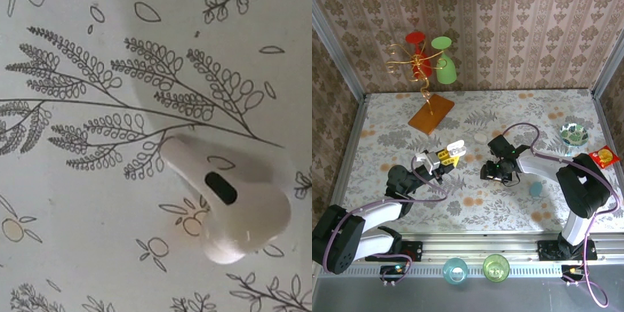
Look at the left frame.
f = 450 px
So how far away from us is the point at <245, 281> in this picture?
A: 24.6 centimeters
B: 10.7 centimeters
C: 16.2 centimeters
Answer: B
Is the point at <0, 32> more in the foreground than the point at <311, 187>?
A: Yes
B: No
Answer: B
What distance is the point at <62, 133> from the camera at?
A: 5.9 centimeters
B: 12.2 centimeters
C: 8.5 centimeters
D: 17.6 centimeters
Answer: B
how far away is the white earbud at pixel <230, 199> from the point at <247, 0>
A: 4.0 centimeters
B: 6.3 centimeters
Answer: A
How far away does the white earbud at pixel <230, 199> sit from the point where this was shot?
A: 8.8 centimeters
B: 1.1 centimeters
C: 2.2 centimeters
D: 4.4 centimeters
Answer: A
